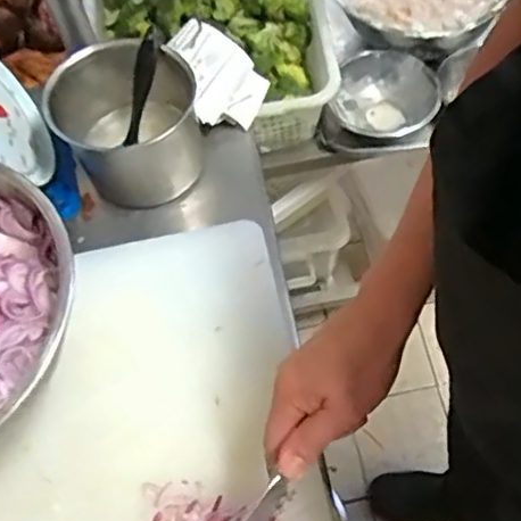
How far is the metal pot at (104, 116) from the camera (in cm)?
67.4
